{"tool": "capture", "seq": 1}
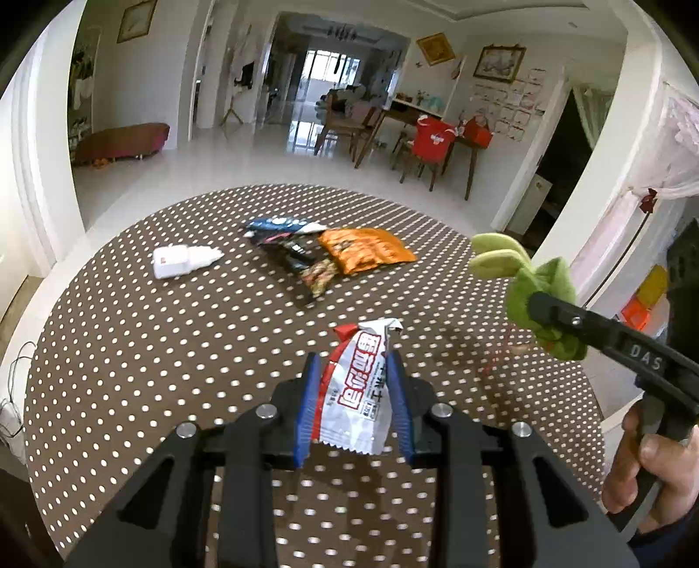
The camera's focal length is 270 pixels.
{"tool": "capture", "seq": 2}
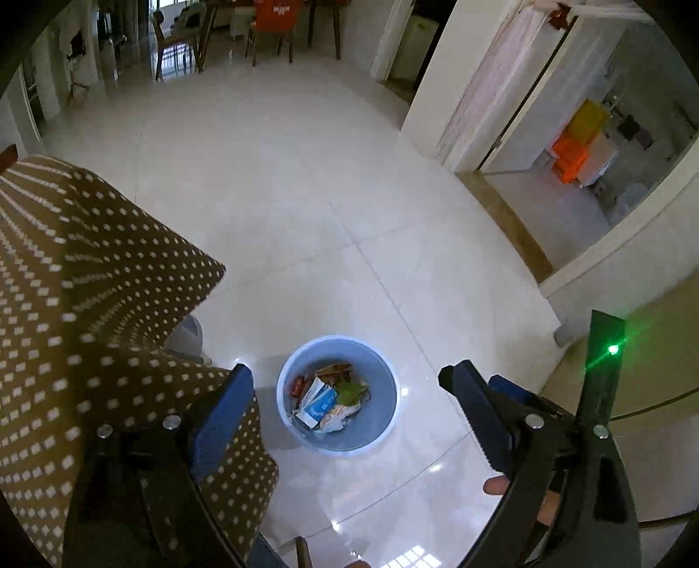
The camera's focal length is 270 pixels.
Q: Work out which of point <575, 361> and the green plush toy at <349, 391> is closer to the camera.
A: green plush toy at <349, 391>
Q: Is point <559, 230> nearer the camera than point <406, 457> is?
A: no
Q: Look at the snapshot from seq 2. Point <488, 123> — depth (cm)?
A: 119.3
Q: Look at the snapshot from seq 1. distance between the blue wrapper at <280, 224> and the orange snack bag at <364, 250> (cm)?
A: 9.3
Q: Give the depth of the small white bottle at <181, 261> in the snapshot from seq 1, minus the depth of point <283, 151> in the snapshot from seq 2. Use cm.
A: -101.9
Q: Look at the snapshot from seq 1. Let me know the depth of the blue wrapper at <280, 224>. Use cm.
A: 27.1
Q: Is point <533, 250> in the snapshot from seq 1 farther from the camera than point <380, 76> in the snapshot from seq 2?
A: yes
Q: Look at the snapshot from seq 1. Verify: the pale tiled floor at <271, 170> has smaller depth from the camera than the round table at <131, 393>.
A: no
